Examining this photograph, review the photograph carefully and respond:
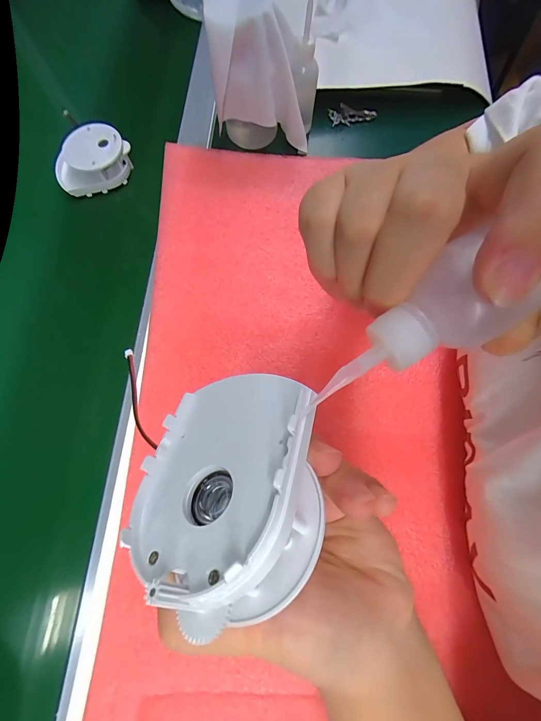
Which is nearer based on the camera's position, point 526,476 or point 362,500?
point 362,500

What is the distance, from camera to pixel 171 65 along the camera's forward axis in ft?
1.881

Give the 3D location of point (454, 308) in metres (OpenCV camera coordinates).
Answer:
(0.058, -0.016, 0.097)

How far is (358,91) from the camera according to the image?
34.1cm

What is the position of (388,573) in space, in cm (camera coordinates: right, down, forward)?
(5.2, 9.3, 13.5)

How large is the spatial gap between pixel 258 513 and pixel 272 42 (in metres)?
0.381

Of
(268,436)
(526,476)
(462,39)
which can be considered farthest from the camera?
(462,39)

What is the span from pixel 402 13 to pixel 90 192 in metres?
0.375

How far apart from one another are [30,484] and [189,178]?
0.848m

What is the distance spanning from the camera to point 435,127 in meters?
0.383

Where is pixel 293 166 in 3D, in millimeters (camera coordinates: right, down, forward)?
(26, -215, 342)

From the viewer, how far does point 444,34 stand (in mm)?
401

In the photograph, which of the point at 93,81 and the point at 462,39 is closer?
the point at 462,39

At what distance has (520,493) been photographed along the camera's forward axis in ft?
0.617

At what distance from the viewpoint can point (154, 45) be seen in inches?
21.59

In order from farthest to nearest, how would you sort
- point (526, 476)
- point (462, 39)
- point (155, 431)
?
point (462, 39)
point (155, 431)
point (526, 476)

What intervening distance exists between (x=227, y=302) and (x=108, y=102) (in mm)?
752

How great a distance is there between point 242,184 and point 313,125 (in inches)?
4.98

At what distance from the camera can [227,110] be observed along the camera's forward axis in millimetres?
316

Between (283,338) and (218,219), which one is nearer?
(283,338)

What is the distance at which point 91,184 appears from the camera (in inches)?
13.48

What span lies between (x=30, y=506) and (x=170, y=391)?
0.773 m

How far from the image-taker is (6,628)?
0.686 meters
